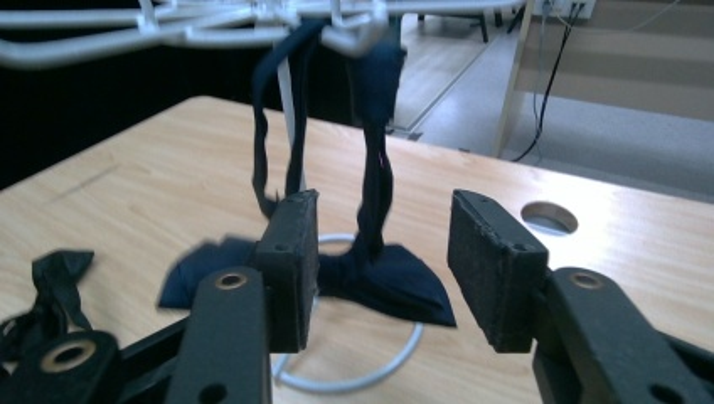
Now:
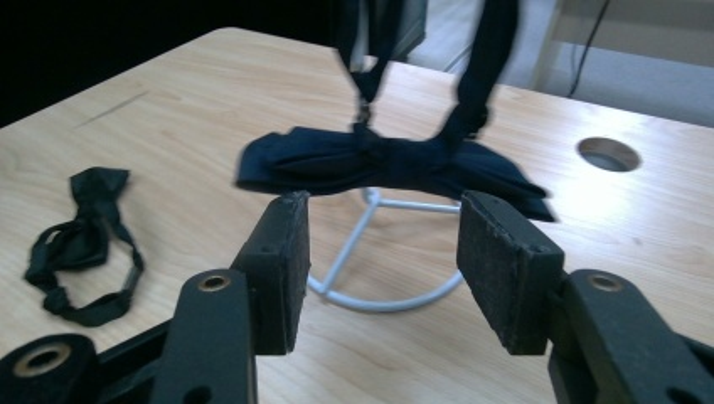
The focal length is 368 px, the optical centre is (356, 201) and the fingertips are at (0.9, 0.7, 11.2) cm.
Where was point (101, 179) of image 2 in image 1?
[64, 263]
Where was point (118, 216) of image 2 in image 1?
[78, 301]
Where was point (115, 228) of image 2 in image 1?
[73, 315]
